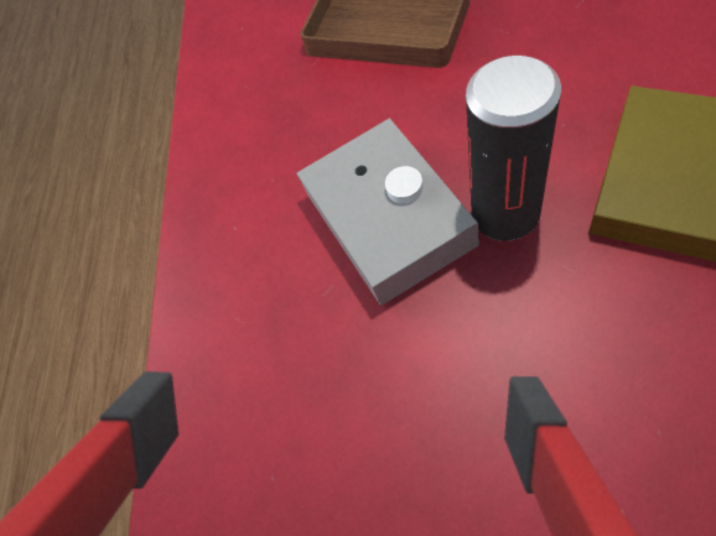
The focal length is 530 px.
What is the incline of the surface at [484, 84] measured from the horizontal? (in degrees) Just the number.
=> 0
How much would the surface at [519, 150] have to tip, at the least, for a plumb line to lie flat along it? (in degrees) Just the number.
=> 0
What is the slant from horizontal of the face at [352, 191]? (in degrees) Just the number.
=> 0
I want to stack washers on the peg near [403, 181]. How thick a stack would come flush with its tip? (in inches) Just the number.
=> 0.4
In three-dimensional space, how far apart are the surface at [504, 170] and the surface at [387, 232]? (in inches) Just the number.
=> 4.0
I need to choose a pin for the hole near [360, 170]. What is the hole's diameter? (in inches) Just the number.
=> 0.4
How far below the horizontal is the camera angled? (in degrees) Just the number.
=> 60
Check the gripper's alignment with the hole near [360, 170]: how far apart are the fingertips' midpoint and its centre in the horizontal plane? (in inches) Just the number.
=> 9.4
